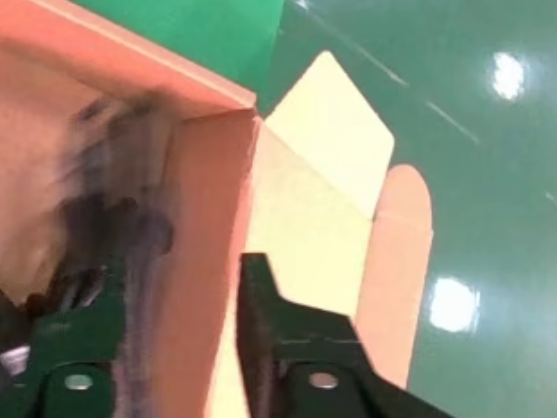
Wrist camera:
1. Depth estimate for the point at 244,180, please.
13.5 inches
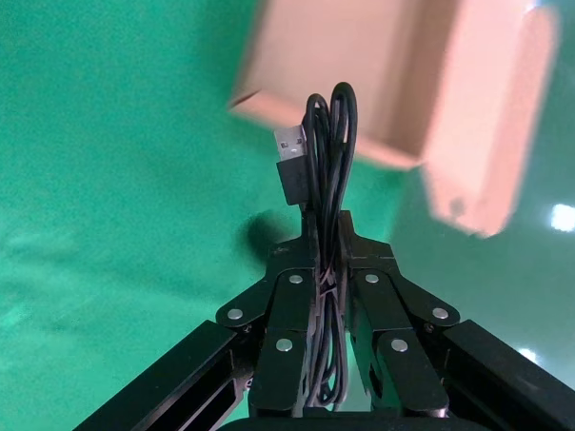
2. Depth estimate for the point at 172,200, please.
12.9 inches
